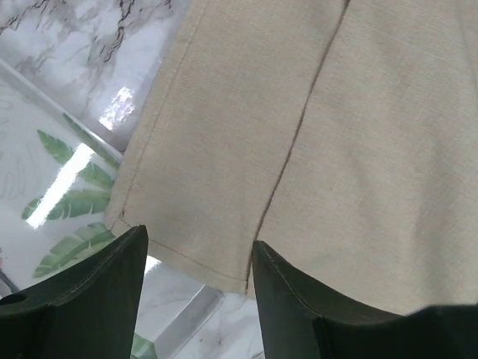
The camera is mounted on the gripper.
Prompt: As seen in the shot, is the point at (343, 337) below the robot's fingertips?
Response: Yes.

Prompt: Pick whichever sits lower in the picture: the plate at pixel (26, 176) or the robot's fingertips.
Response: In the picture, the robot's fingertips appear lower than the plate at pixel (26, 176).

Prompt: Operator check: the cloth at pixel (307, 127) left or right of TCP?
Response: I'd say right.

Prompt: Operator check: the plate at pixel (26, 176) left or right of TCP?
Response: I'd say left.

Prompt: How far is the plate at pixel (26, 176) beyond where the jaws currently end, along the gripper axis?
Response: Around 5.6 cm forward.

